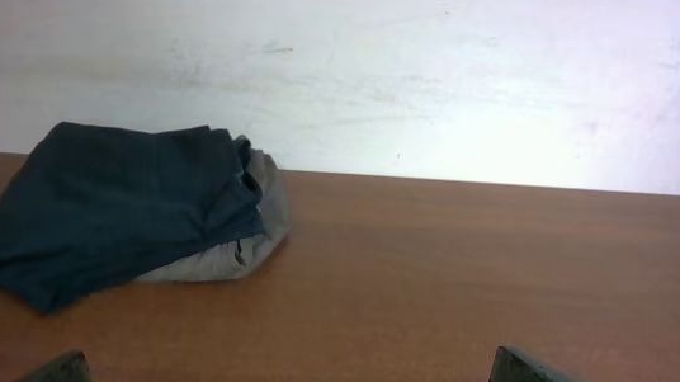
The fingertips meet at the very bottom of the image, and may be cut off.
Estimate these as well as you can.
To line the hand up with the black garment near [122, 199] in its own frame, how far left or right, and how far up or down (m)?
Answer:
left 0.16 m, down 0.08 m
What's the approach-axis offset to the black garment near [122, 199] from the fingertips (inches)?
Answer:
11 in
